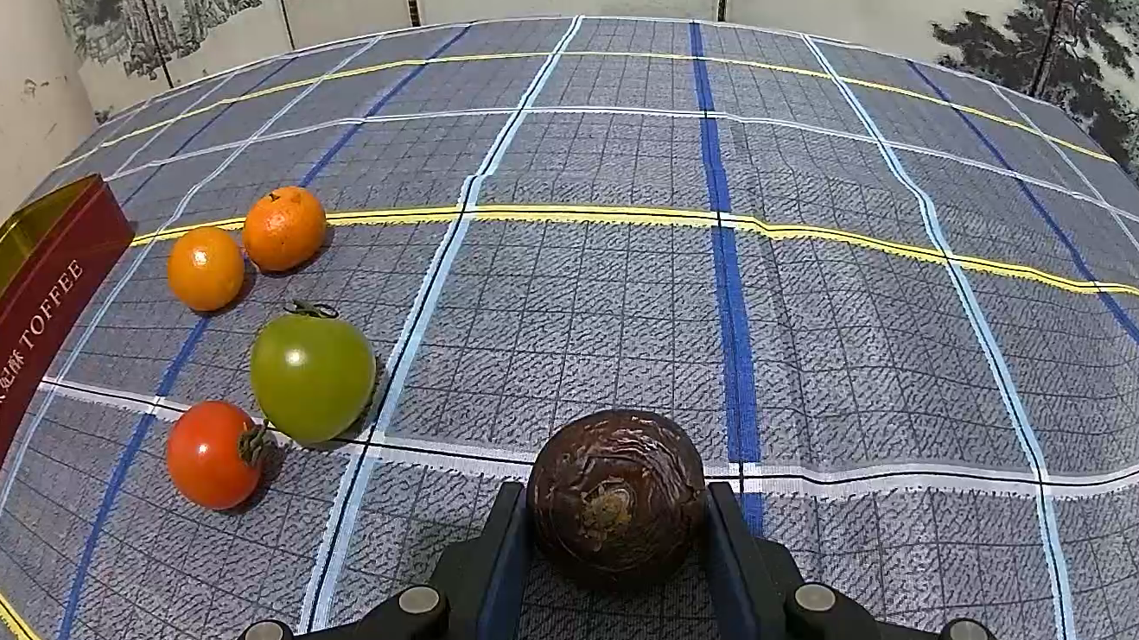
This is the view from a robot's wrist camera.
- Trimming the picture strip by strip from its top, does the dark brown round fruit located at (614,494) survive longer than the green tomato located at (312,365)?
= yes
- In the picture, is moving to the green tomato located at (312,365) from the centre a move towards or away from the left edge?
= towards
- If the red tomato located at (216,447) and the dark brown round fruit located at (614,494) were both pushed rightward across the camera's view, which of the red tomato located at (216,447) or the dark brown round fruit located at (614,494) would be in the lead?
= the dark brown round fruit
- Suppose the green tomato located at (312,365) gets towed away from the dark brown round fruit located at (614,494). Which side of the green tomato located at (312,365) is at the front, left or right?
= left
